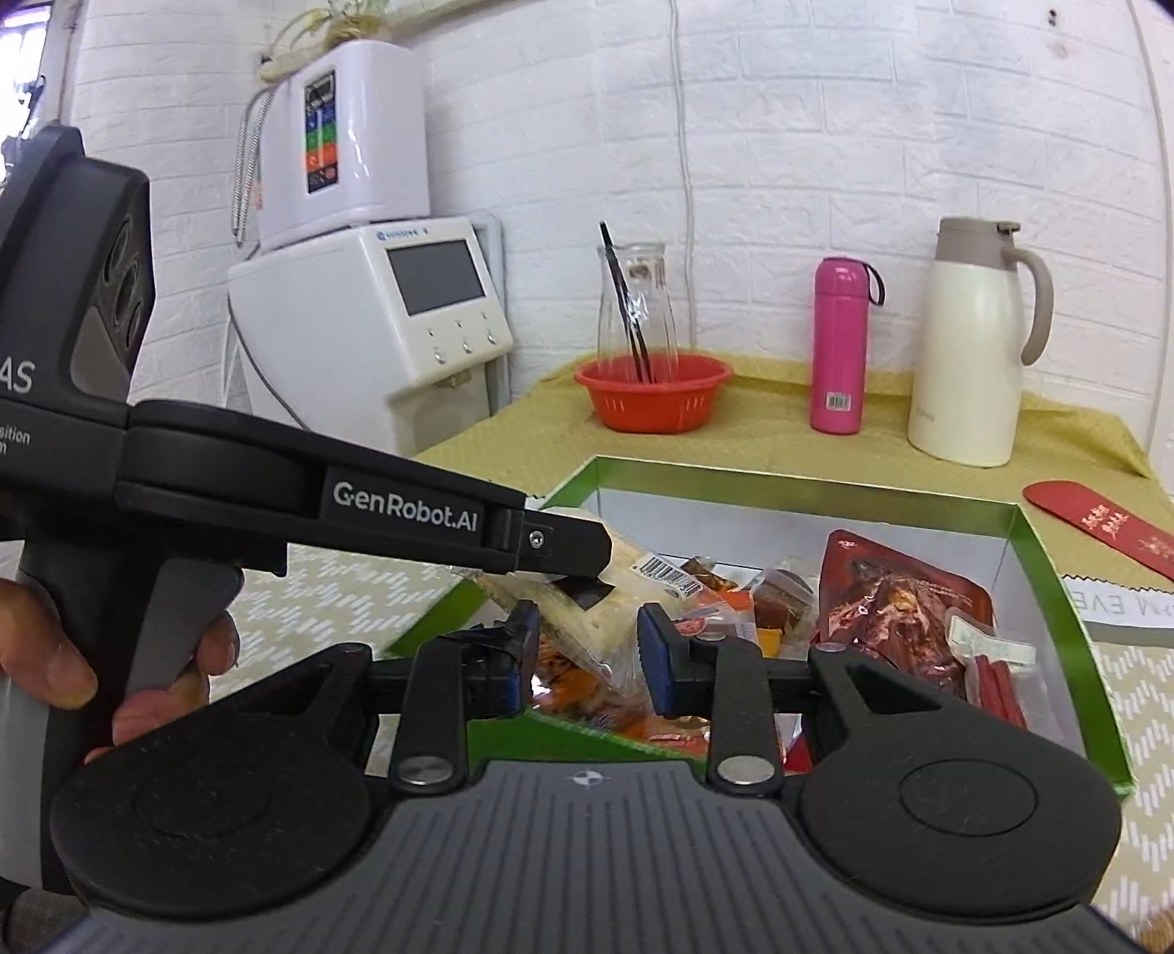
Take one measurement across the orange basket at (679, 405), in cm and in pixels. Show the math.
True size: about 14.2 cm
Opposite edges: (592, 401), (720, 390)
Apparent size = sqrt((720 - 592)^2 + (401 - 390)^2) = 128 px
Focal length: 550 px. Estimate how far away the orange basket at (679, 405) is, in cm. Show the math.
Distance = focal length * true size / apparent size = 550 * 14.2 / 128 = 61.0 cm
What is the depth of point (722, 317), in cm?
66.4
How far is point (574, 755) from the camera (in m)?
0.158
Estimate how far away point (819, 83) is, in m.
0.483
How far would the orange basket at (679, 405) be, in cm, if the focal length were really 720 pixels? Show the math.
Distance = focal length * true size / apparent size = 720 * 14.2 / 128 = 79.9 cm
